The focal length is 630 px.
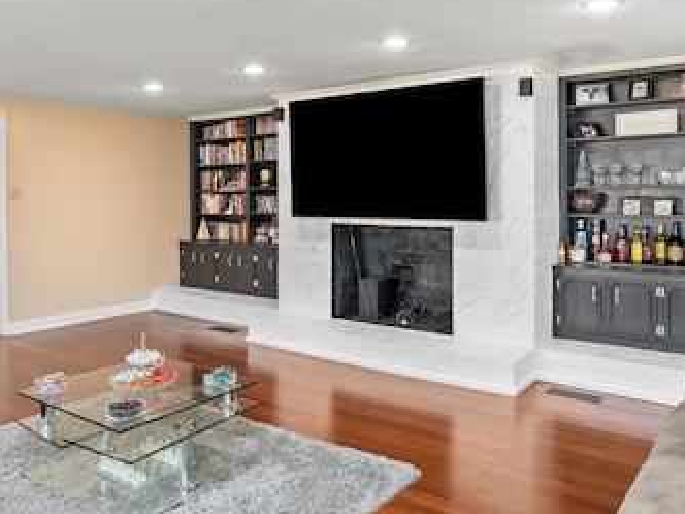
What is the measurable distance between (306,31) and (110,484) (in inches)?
104

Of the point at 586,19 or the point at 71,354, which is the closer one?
the point at 586,19

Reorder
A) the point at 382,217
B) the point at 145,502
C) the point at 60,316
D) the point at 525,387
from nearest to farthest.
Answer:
the point at 145,502 < the point at 525,387 < the point at 382,217 < the point at 60,316

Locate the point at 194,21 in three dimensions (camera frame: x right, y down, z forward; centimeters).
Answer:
(-82, -131, 333)

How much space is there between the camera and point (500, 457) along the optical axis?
138 inches

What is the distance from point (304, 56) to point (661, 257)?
3.11 meters

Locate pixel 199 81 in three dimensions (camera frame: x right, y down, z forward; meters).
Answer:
(-1.23, -1.50, 5.17)

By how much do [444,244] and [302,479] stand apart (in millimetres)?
2979

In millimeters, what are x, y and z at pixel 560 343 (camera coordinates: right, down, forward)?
(1663, 645, 5119)

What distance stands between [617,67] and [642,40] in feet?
2.77

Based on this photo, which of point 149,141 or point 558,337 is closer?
point 558,337

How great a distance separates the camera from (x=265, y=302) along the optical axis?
6.96 m

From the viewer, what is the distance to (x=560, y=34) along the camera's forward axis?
3847 millimetres

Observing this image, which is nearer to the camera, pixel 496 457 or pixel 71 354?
pixel 496 457

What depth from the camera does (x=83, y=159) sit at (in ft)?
21.6

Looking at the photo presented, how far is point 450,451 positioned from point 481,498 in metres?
0.53

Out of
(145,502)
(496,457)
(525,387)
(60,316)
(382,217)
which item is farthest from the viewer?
(60,316)

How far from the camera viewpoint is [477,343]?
16.7 feet

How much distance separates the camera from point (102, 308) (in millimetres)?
6899

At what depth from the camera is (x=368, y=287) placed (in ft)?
19.7

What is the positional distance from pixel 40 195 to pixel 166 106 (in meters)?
1.60

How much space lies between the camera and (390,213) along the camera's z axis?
17.7 feet

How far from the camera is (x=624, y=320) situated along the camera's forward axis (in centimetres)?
491
